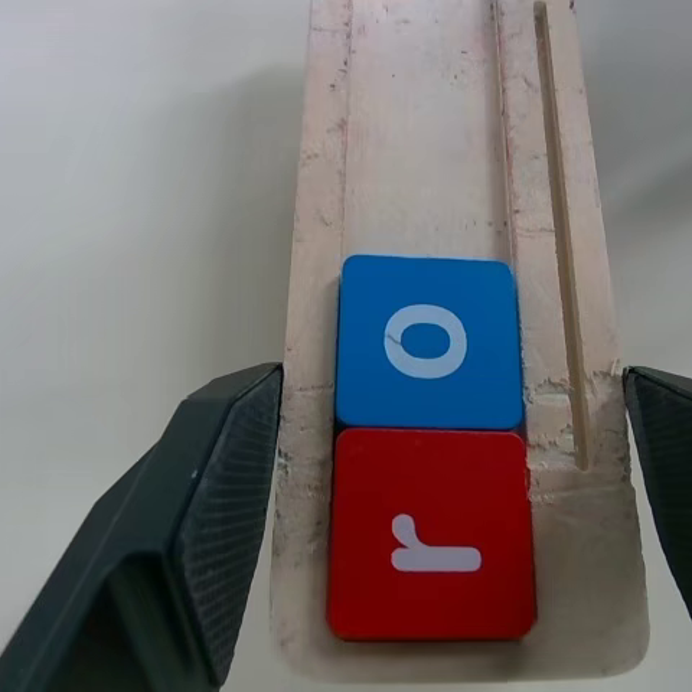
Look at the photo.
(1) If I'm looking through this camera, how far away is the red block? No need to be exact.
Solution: 9cm
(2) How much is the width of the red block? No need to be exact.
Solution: 3cm
